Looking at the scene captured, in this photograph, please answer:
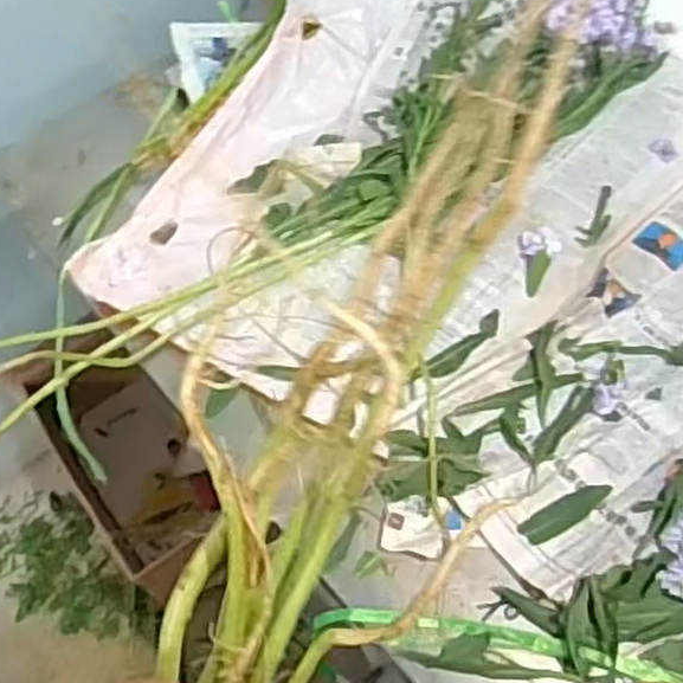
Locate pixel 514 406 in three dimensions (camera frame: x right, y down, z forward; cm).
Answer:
(14.8, 5.5, 72.4)

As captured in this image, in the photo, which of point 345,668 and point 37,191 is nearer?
point 37,191

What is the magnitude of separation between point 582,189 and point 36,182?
22.35 inches

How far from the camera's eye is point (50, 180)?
89.7 centimetres

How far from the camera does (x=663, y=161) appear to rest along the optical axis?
34.13 inches

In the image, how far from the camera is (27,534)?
1531 mm

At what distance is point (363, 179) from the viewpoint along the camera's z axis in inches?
31.95

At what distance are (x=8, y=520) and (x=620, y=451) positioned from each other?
3.906 ft

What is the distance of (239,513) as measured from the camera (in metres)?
0.280

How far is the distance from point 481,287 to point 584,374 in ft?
0.404

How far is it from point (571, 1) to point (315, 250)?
1.461 feet

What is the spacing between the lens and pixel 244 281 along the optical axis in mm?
781

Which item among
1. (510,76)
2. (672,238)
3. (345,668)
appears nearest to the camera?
(672,238)

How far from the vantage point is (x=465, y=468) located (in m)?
0.700

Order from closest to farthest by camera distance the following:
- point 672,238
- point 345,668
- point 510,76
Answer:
point 672,238 < point 510,76 < point 345,668

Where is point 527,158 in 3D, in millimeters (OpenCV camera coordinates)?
(67, -66, 300)

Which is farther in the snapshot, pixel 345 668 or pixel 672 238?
pixel 345 668

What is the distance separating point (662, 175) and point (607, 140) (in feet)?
0.222

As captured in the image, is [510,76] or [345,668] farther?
[345,668]

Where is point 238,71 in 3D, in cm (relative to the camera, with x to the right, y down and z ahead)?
(-10.9, -28.7, 88.5)

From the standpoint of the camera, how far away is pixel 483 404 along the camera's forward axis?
2.380ft

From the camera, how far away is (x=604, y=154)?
870 mm

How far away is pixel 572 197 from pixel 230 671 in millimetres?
659
